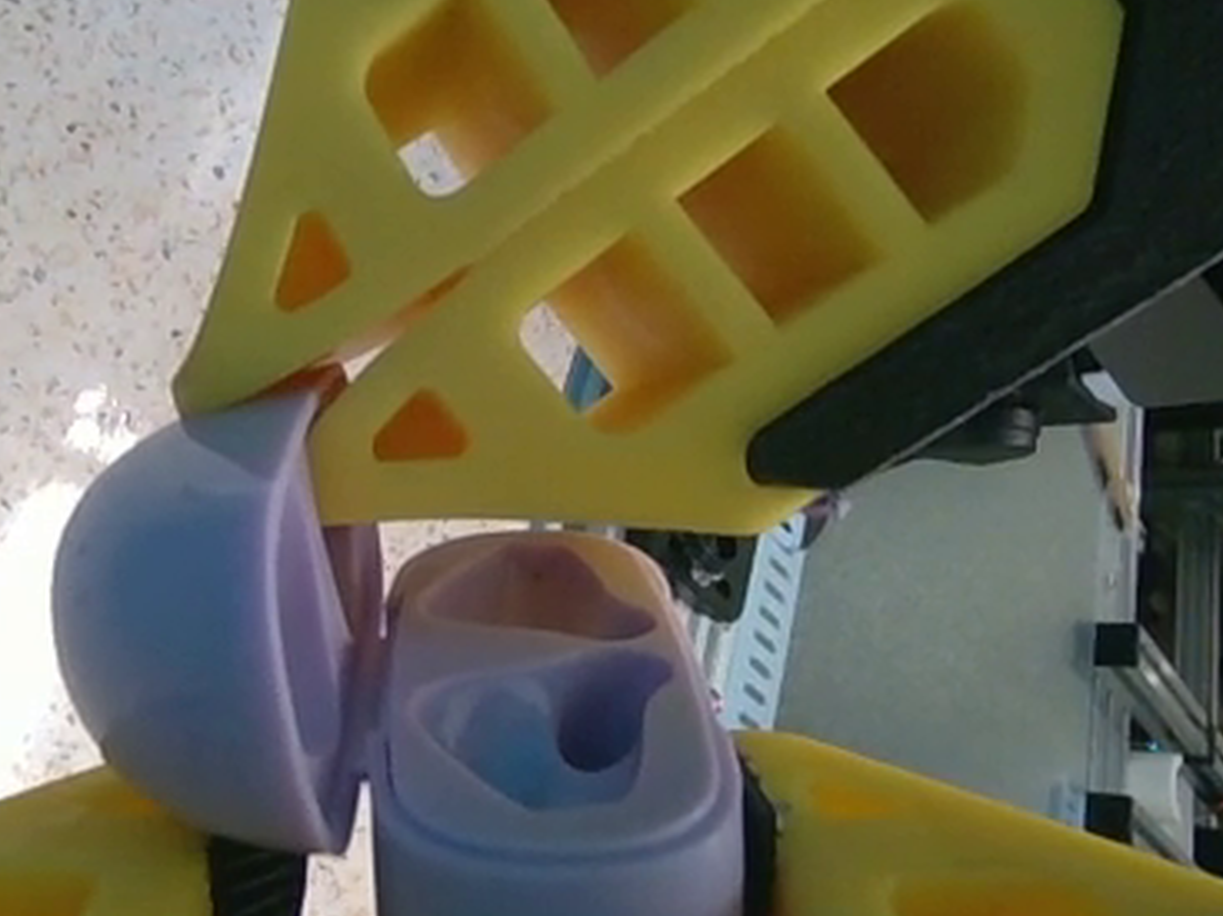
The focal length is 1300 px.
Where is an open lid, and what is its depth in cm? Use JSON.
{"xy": [198, 637], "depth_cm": 6.5}
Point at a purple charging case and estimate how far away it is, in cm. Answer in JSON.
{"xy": [548, 837], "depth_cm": 6.4}
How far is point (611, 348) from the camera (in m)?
0.09
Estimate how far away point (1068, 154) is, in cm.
7.5
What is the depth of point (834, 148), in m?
0.08
